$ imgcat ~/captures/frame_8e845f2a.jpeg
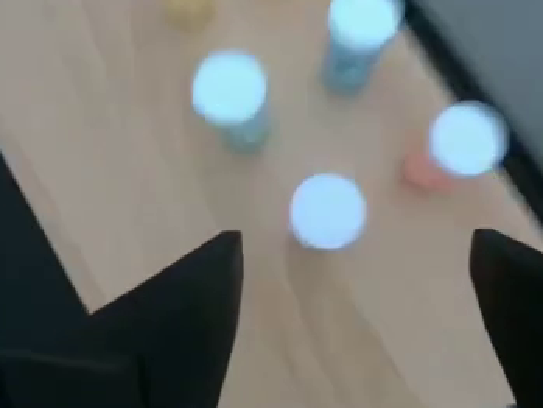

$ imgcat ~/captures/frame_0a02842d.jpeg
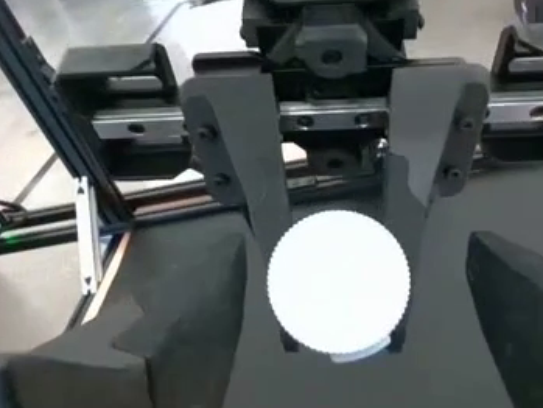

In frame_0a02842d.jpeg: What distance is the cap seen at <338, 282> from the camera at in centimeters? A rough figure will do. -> Around 10cm
